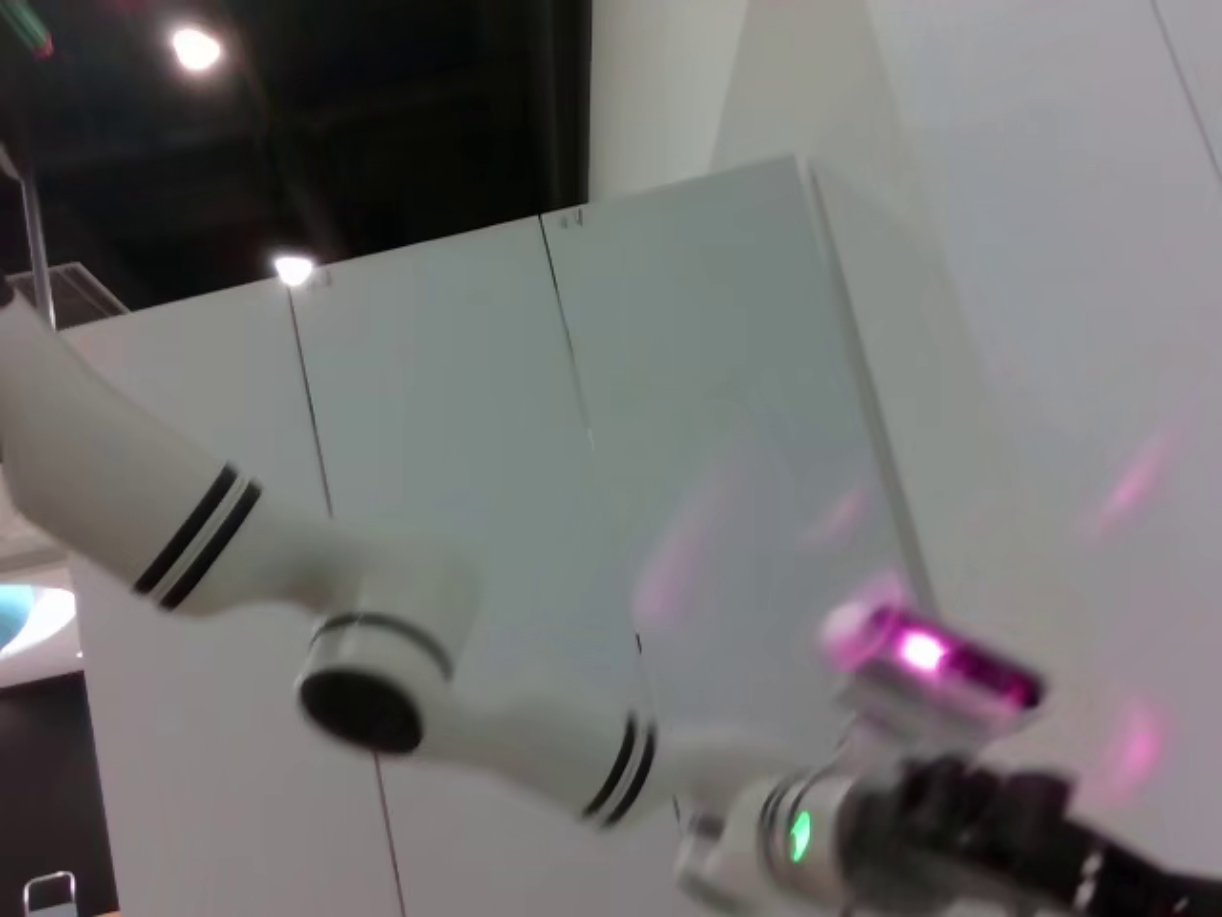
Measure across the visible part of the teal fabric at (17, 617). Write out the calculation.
True span ~ 18.2 cm
Endpoints: (17, 587), (17, 635)
Span in pixels = 635 - 587 = 48 px
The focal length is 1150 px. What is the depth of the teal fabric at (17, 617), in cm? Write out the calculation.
Depth = focal length * true span / span in pixels = 1150 * 18.2 / 48 = 436.0 cm
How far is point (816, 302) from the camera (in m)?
1.634
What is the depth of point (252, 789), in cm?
154.8
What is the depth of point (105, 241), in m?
4.869
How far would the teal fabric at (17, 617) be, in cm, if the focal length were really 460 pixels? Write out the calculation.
Depth = focal length * true span / span in pixels = 460 * 18.2 / 48 = 174.4 cm
